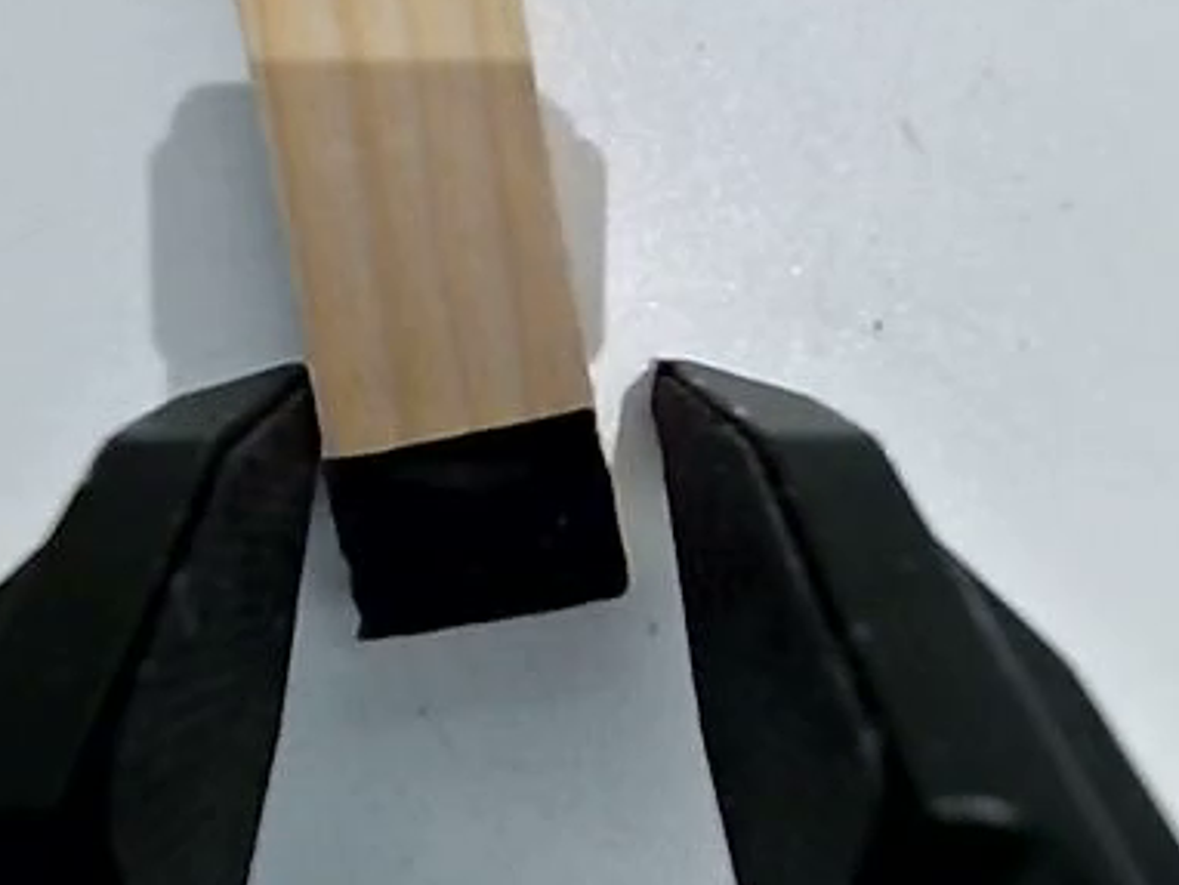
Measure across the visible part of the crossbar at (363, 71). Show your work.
True size ≈ 2.6 cm
Opposite edges: (260, 90), (525, 42)
Size in the image = √((525 - 260)² + (90 - 42)²) = 269 px
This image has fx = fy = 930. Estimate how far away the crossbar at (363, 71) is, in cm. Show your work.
Distance = focal length × true size / size in the image = 930 × 2.6 / 269 = 9.0 cm
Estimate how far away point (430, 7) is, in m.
0.09
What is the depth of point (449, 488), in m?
0.10
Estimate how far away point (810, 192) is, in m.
0.11
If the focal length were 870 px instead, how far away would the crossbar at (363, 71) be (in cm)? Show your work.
Distance = focal length × true size / size in the image = 870 × 2.6 / 269 = 8.4 cm
